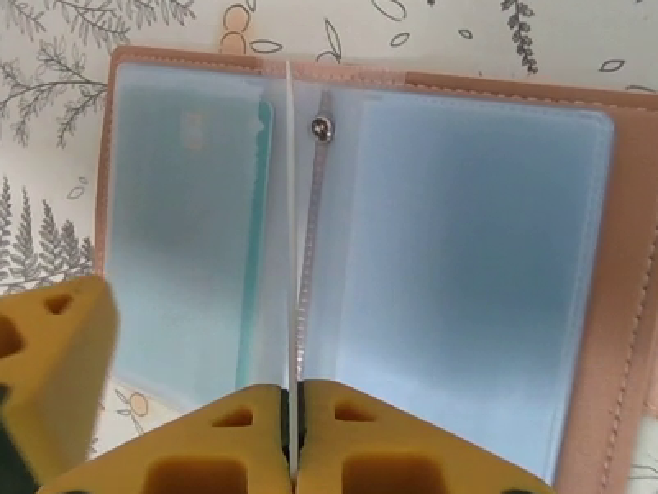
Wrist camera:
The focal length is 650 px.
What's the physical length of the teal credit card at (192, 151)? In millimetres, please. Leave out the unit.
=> 95
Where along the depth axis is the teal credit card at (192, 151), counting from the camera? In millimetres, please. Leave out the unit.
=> 175
